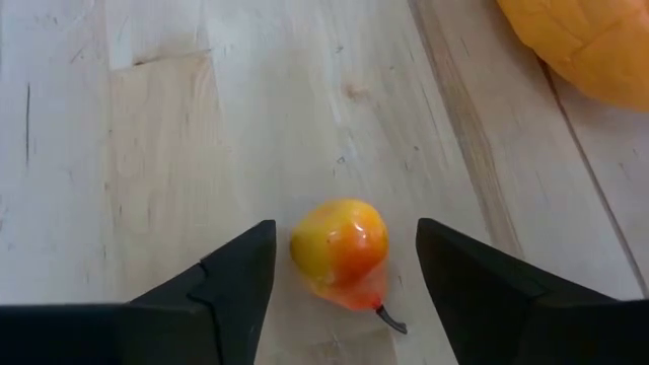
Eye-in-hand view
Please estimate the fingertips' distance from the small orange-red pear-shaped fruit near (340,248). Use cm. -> 1.8 centimetres
